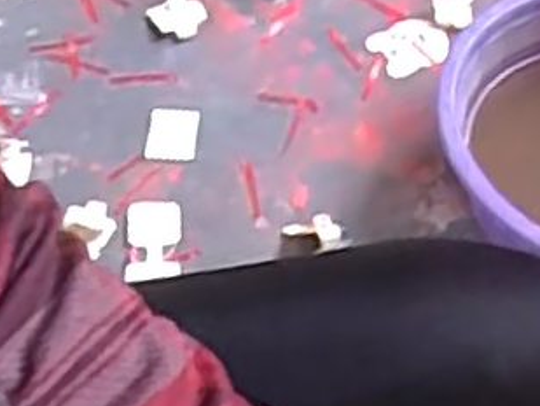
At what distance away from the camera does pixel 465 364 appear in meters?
0.335

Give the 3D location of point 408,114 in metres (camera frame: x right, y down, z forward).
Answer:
(0.123, -0.079, 0.982)

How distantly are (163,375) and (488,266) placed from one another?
122 mm

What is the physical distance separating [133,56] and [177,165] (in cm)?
12.3

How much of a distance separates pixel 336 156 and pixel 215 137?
106mm

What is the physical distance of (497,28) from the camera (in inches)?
36.13

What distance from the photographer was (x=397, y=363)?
343 mm

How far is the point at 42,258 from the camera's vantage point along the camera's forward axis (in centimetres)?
30.0

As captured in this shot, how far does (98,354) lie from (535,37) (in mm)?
723

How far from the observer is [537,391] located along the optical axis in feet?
1.093

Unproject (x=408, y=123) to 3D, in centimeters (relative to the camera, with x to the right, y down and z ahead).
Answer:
(12.2, -7.0, 97.4)

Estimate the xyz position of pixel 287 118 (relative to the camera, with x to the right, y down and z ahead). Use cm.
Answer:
(1.6, -7.6, 98.7)

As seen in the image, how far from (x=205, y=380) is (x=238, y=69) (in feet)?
2.351

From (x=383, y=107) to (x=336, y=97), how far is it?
0.044 metres

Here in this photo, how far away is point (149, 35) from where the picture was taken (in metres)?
1.027

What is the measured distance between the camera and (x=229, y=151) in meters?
0.970

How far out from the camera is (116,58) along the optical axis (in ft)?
3.317

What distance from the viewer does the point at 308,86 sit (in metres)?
1.006

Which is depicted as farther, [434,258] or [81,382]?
[434,258]
